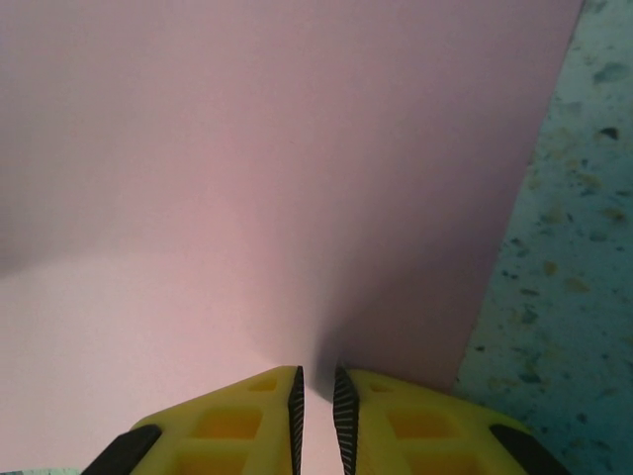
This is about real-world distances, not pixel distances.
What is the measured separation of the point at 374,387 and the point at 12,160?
0.555 ft

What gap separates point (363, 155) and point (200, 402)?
0.056 meters

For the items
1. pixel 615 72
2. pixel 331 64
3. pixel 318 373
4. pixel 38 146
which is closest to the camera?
pixel 615 72

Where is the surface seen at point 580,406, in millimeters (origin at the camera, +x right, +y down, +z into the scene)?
(45, 28, 65)

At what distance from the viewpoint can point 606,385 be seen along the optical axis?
63mm

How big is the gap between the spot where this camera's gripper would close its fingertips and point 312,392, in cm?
0.8

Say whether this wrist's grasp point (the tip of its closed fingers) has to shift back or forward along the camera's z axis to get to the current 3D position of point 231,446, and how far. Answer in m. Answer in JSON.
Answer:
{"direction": "back", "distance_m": 0.035}

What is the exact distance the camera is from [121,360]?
14.4 cm

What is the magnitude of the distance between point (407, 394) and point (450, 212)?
1.40 inches

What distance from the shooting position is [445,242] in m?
0.072

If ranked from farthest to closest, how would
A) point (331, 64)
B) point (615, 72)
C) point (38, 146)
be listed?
1. point (38, 146)
2. point (331, 64)
3. point (615, 72)

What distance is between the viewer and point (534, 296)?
2.58 inches

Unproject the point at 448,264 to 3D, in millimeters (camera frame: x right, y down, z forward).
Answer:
(25, 4, 73)

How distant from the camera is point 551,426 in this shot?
6.9 centimetres

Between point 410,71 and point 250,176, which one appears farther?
point 250,176

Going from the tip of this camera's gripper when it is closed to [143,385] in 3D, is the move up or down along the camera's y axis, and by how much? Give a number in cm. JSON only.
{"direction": "down", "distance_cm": 1.8}

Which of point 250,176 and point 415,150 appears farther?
point 250,176

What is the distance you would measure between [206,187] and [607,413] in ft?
0.316

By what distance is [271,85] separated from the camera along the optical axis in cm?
8.4

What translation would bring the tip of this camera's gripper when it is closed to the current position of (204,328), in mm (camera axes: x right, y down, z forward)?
(-35, -9, 22)

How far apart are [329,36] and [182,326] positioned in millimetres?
92

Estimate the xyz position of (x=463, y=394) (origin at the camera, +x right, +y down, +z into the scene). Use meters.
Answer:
(0.029, 0.030, 0.077)

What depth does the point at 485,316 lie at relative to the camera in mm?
71

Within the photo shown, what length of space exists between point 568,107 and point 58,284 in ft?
0.574

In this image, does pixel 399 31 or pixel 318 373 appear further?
pixel 318 373

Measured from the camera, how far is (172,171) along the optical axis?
108 mm

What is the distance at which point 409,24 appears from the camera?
0.218 ft
